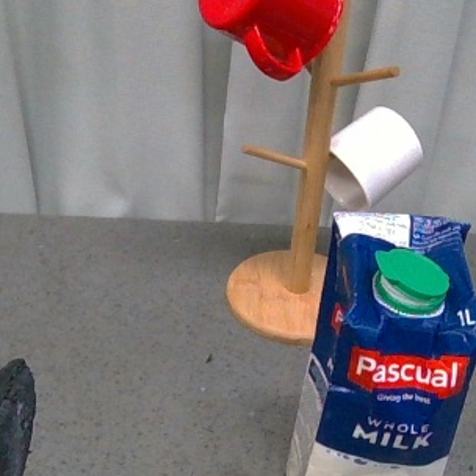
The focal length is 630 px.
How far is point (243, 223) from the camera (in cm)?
70.0
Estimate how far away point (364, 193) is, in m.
0.546
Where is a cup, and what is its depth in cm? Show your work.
Pixel: (378, 151)
Edge pixels: (344, 128), (392, 187)
Size in pixels = √((392 − 344)² + (187 − 128)²) = 76 px
Real size ≈ 6.2 cm
Distance from the camera = focal length × real size / size in pixels = 630 × 6.2 / 76 = 51.4 cm
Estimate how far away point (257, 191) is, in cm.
67.8
